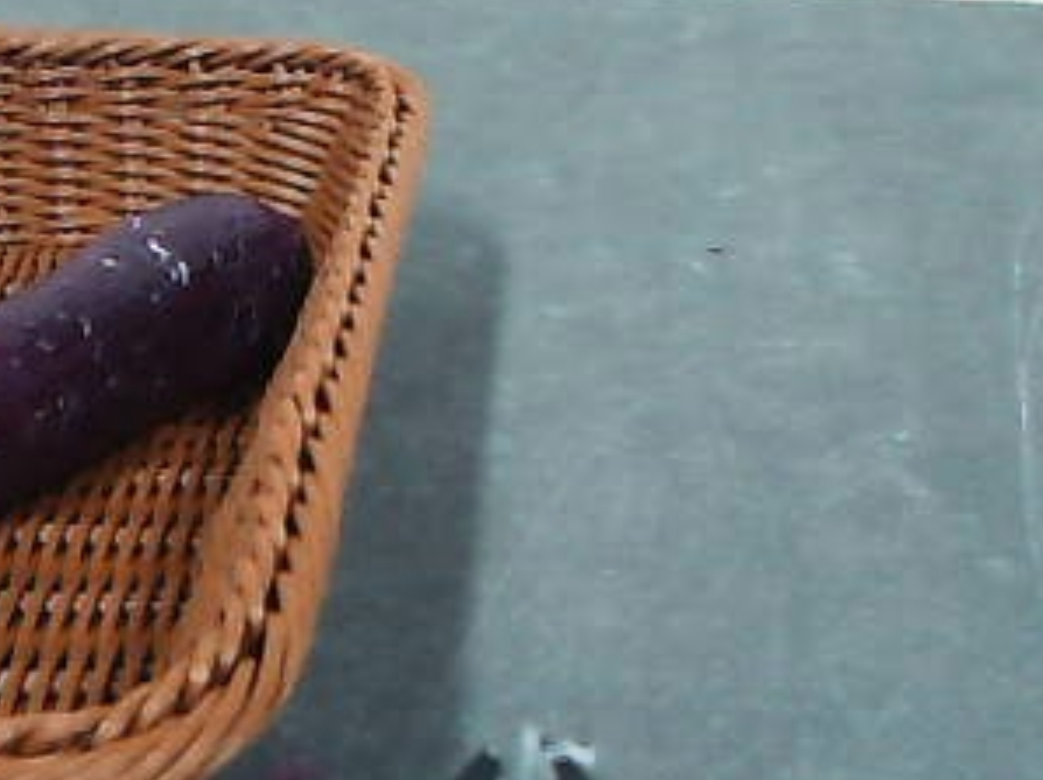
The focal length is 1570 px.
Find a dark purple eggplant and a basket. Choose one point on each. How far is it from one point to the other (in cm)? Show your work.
Dark purple eggplant: at (166, 320), depth ≈ 34.9 cm
Basket: at (47, 687), depth ≈ 29.8 cm
Offset in the image plane ≈ 7.5 cm
Depth offset = 34.9 - 29.8 = 5.1 cm
Distance = √(offset in the image plane² + depth offset²) = √(7.5² + 5.1²) = 9.1 cm
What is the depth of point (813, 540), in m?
0.37
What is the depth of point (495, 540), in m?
0.36
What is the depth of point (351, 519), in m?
0.37
